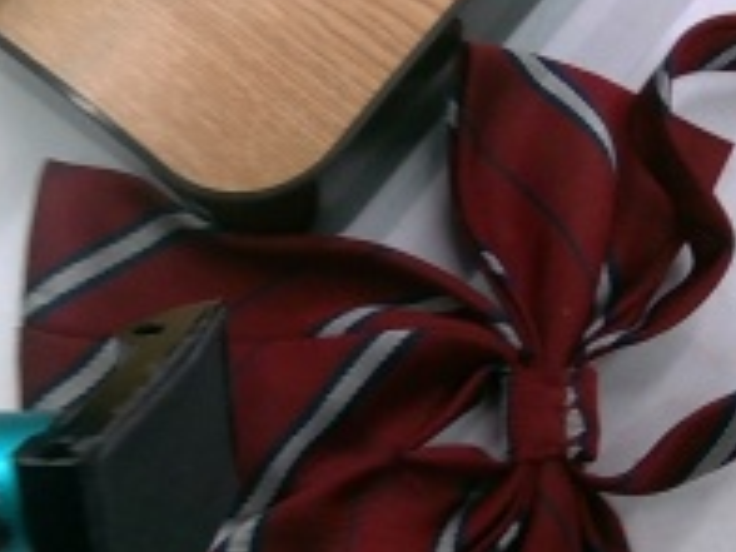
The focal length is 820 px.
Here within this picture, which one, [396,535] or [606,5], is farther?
[606,5]

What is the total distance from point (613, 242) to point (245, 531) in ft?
0.267

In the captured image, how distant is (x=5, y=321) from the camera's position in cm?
15.9

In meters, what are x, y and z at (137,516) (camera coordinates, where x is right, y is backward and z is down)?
(-0.021, -0.075, 0.022)

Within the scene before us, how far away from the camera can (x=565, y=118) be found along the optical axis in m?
0.144

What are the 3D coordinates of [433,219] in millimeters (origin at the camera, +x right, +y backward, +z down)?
(13, -156, -11)

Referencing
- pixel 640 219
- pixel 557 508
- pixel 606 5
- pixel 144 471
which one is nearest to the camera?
pixel 144 471

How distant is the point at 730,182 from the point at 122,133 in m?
0.110

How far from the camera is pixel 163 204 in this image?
0.148 m

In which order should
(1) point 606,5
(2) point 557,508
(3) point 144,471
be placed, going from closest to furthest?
(3) point 144,471
(2) point 557,508
(1) point 606,5

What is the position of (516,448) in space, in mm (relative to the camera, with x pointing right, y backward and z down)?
(24, -128, 28)

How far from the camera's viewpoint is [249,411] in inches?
5.56

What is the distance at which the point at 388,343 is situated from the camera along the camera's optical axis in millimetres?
137

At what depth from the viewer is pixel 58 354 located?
0.479ft

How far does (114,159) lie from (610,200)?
0.096 meters

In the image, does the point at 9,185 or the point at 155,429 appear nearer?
the point at 155,429

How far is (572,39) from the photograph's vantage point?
16.5 cm

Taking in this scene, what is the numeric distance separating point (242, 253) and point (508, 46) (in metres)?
0.068

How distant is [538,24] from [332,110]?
48mm

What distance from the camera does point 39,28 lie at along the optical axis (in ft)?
0.543

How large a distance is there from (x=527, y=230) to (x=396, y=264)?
0.023 metres

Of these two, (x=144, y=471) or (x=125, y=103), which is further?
(x=125, y=103)

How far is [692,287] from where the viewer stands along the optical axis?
133mm
